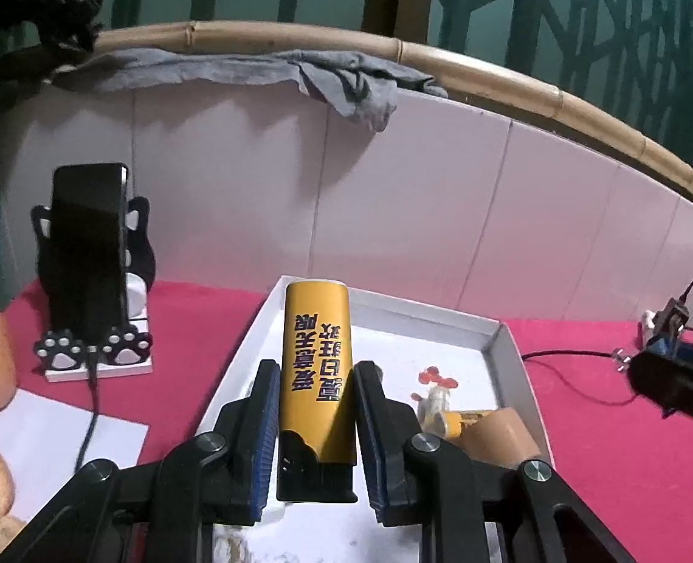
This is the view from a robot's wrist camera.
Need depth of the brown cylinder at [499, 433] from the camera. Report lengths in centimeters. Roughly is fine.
Approx. 24cm.
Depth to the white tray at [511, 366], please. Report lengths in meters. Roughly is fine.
Approx. 0.34m.
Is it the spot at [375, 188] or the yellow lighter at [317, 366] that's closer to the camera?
The yellow lighter at [317, 366].
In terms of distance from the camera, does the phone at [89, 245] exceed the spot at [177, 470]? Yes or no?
Yes.
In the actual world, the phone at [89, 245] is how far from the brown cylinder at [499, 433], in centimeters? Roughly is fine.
Approx. 36cm.
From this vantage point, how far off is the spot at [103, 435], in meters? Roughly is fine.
Approx. 0.22m.
